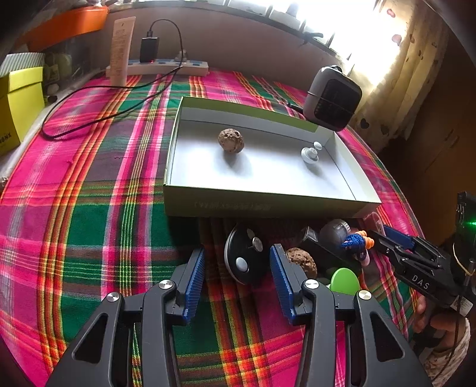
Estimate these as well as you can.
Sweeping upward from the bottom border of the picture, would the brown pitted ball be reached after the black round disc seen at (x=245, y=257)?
yes
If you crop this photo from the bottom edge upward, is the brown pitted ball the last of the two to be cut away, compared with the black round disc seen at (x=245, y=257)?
yes
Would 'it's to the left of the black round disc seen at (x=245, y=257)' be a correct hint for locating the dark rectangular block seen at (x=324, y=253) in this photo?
no
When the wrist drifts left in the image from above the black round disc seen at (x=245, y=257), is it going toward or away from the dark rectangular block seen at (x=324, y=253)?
away from
